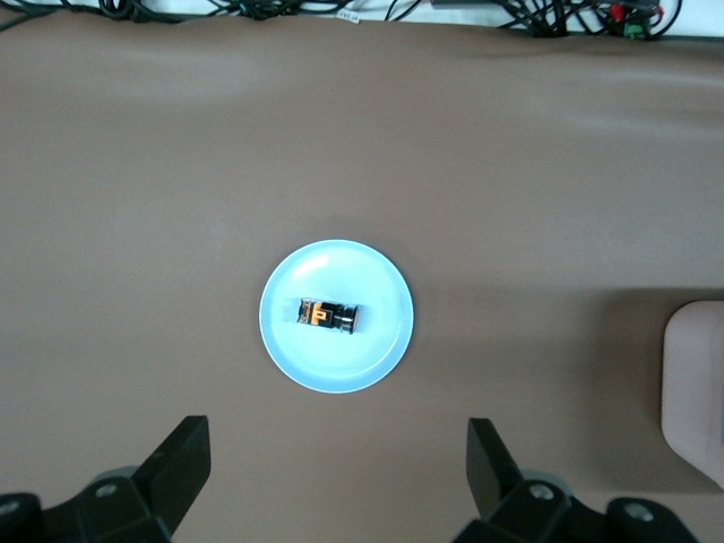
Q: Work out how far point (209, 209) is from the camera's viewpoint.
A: ~21.5 in
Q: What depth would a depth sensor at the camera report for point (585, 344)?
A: ~21.5 in
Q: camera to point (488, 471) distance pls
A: ~4.9 in
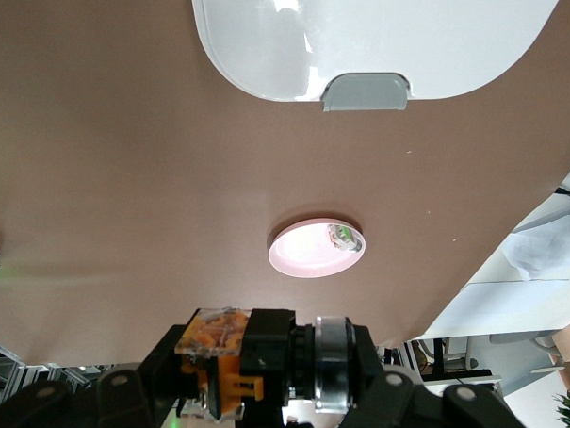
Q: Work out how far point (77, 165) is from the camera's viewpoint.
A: ~19.6 in
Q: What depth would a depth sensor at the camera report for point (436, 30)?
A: ~9.3 in
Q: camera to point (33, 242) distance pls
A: ~24.5 in
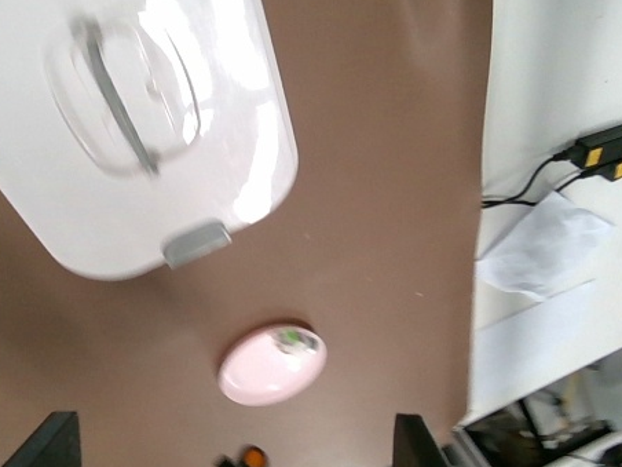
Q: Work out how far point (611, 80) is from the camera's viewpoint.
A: ~32.8 in
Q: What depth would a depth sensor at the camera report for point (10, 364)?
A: ~26.8 in
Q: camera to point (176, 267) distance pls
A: ~27.5 in
